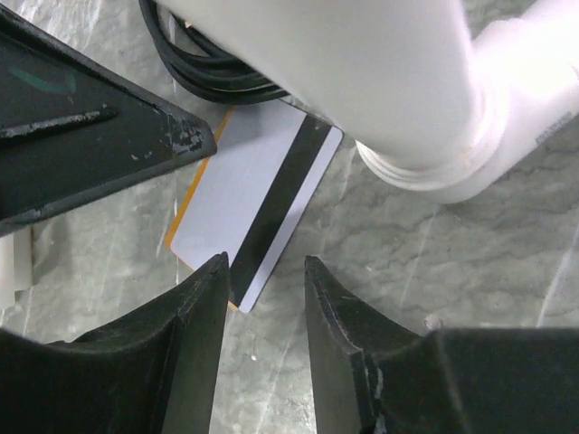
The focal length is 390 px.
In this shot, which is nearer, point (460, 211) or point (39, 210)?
point (39, 210)

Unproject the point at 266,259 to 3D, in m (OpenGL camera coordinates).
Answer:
(-0.010, -0.018, -0.165)

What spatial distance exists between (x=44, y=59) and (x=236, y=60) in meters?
0.074

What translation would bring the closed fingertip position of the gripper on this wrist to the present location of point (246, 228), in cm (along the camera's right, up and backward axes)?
(-0.9, 1.3, -2.1)

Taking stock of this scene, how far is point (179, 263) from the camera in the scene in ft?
0.617

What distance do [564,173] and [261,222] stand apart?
4.21 inches

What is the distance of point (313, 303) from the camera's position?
0.105m

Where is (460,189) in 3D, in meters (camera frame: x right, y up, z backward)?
(0.046, 0.008, -0.108)

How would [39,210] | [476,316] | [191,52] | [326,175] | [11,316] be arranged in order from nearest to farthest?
[39,210], [476,316], [326,175], [191,52], [11,316]

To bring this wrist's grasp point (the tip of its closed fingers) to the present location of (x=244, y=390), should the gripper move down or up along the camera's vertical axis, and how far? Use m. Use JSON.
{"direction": "down", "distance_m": 0.056}

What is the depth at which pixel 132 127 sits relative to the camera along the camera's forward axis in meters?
0.127

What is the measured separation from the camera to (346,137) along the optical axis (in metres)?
0.151

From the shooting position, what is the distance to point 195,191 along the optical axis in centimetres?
18.5

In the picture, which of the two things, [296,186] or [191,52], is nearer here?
[296,186]

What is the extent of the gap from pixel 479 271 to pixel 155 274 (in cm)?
14.6

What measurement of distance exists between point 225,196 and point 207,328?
8.3cm

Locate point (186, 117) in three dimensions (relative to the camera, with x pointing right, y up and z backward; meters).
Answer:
(-0.036, 0.035, -0.138)

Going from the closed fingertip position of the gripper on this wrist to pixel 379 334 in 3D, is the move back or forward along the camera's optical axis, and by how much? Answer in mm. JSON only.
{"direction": "back", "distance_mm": 73}

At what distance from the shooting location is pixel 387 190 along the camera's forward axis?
0.465 feet

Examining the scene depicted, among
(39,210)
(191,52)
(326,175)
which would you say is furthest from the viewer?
(191,52)

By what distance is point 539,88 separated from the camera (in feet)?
0.312

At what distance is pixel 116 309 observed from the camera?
8.22 inches

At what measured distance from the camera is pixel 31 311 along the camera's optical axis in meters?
0.248

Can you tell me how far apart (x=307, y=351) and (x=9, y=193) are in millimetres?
114

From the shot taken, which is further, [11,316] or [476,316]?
[11,316]

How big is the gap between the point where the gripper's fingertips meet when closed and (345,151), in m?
0.053
